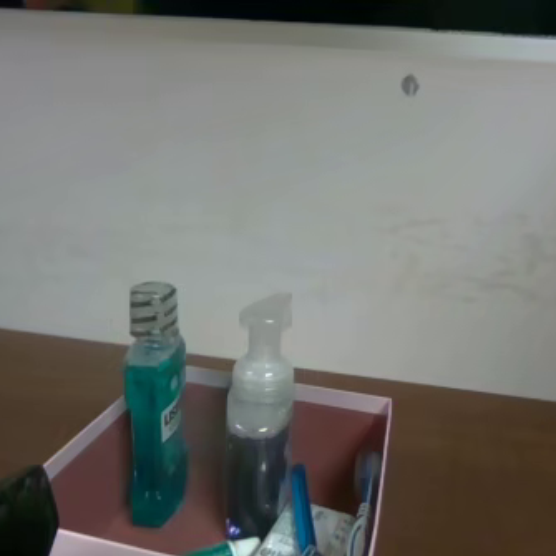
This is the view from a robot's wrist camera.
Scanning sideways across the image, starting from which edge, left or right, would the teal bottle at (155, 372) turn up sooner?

Left.

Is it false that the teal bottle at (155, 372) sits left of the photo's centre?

No.

